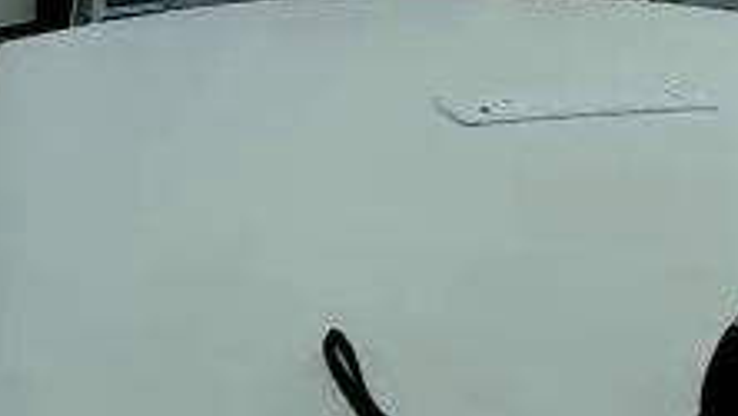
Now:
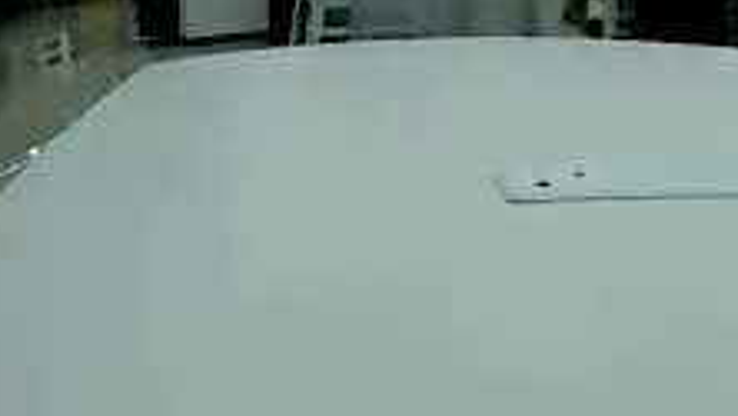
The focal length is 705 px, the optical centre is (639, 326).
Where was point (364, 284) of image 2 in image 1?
[397, 189]
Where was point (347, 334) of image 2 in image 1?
[413, 224]
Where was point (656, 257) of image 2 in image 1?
[603, 158]
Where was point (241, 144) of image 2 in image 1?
[177, 96]
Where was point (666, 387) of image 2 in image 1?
[669, 238]
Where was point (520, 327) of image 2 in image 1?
[544, 208]
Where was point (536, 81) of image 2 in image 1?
[414, 27]
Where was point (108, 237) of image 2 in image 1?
[103, 182]
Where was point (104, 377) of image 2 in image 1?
[203, 286]
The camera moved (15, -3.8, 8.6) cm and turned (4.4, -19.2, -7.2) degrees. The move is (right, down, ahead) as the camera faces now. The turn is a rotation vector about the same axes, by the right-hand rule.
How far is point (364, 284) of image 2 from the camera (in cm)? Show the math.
In image 1: (397, 189)
Lens distortion: too large to triangulate
Depth by eye ~ 35.2 cm
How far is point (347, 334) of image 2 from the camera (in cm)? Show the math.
In image 1: (413, 224)
Lens distortion: too large to triangulate
Depth by eye ~ 31.4 cm
